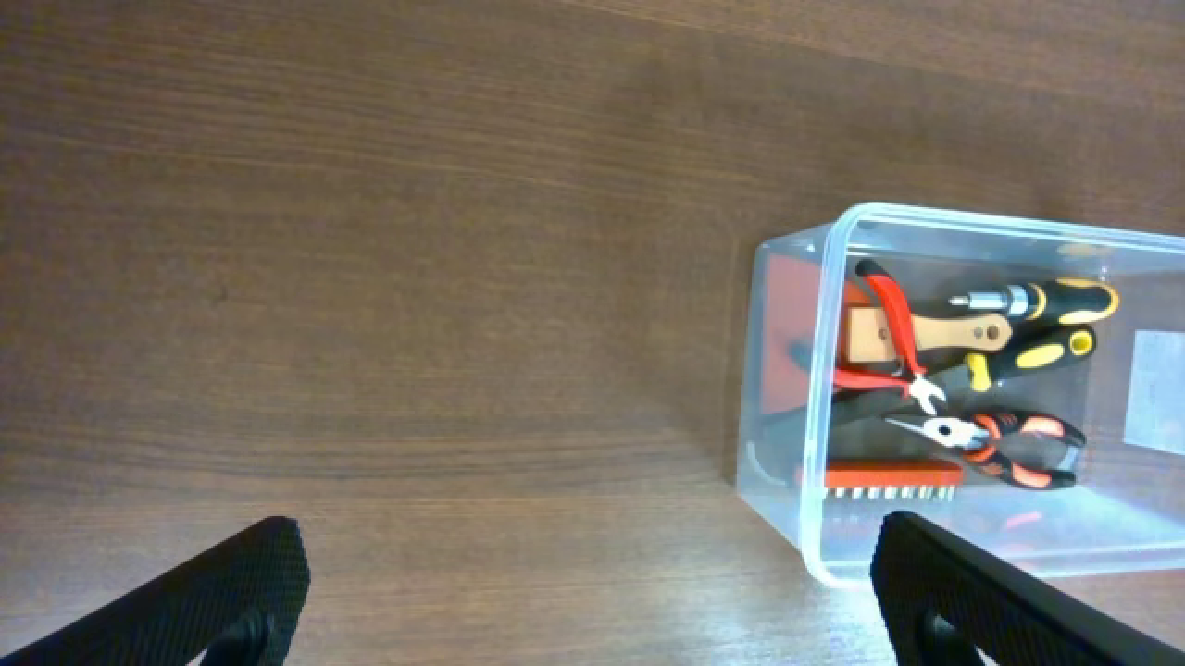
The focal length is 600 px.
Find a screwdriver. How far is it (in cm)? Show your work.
Pixel: (1067, 302)
Edge pixels: (948, 301), (1119, 301)
Apparent size = 1119 - 948 = 171 px
Physical size: about 12.1 cm
Depth = focal length * physical size / apparent size = 600 * 12.1 / 171 = 42.5 cm
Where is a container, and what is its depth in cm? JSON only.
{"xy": [1104, 526], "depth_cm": 43.4}
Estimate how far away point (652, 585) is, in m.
0.37
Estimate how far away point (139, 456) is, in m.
0.30
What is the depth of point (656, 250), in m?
0.36
